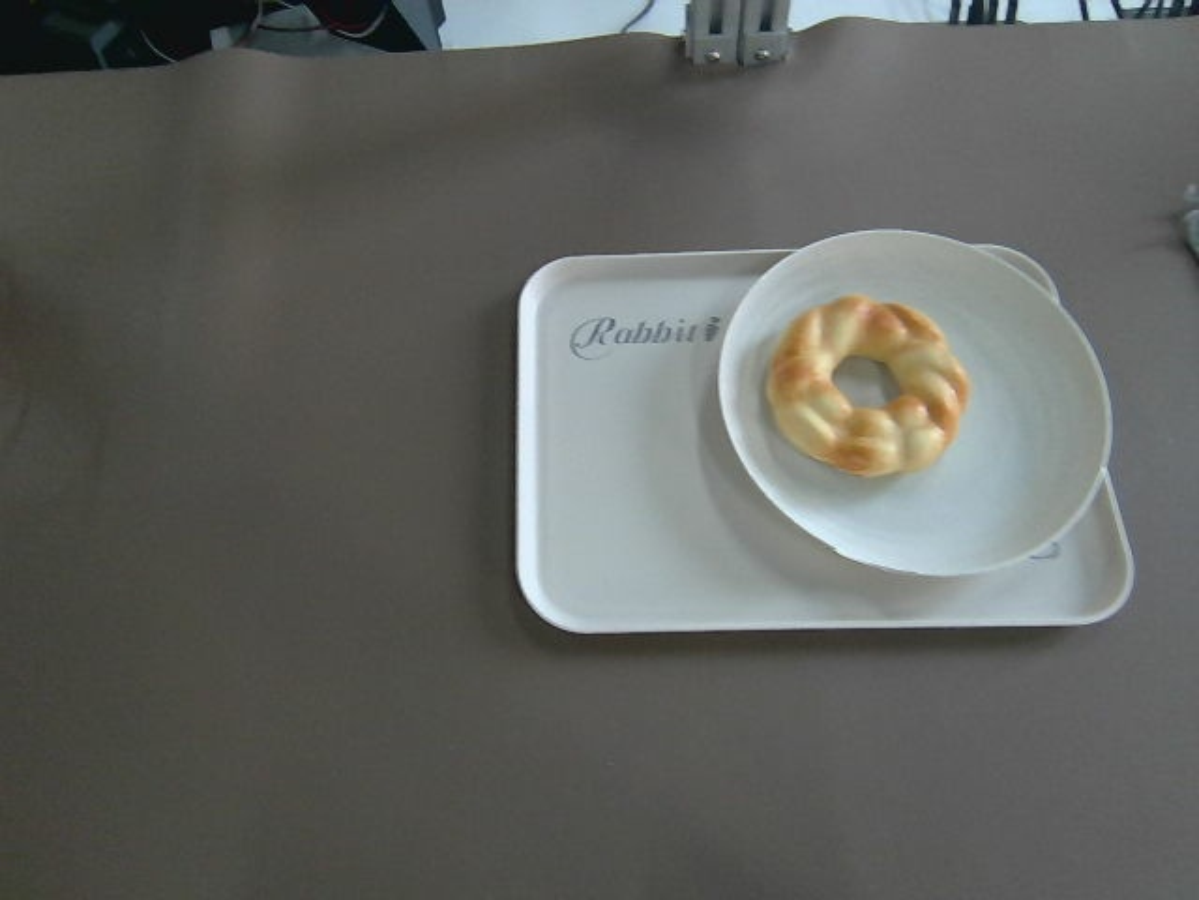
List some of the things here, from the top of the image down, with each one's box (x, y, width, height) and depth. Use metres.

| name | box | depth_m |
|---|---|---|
| white plate | [719, 231, 392, 345] | 0.441 |
| white rectangular tray | [517, 251, 616, 381] | 0.472 |
| golden bread ring | [766, 294, 204, 182] | 0.441 |

